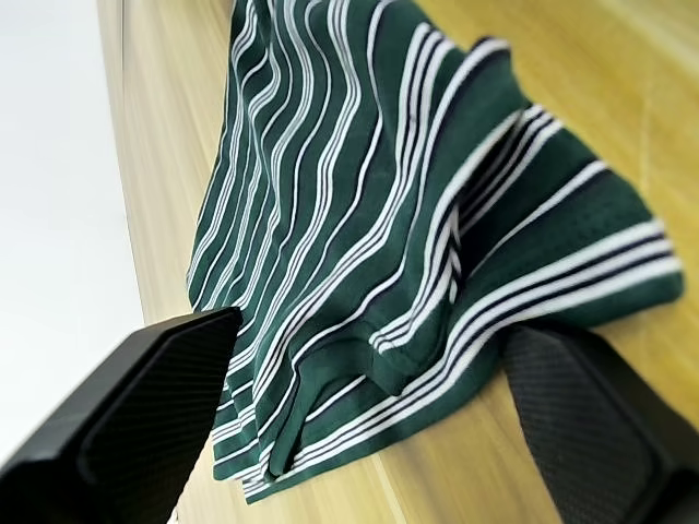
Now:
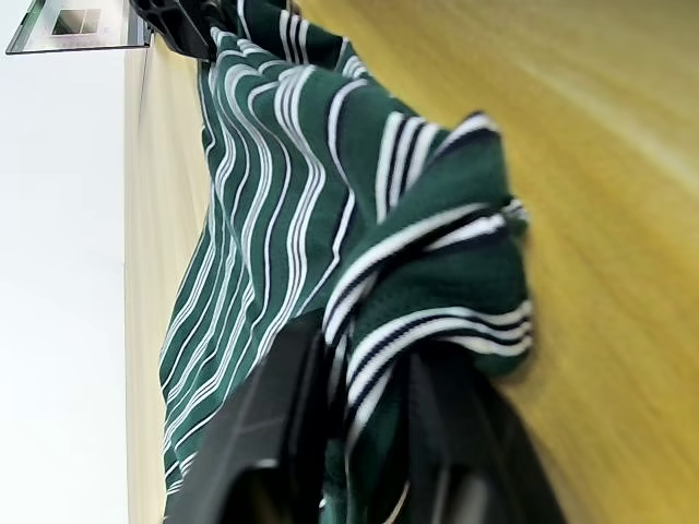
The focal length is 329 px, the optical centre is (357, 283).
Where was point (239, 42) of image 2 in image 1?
out of view
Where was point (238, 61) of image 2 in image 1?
out of view
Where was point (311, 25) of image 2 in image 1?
out of view
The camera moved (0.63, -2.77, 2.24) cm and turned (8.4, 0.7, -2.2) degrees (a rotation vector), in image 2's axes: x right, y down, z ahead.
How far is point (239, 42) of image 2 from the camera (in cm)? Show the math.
In image 1: out of view, so can't triangulate
Estimated depth ≈ 15.0 cm
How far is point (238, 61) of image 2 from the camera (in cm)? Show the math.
In image 1: out of view, so can't triangulate
Estimated depth ≈ 14.8 cm
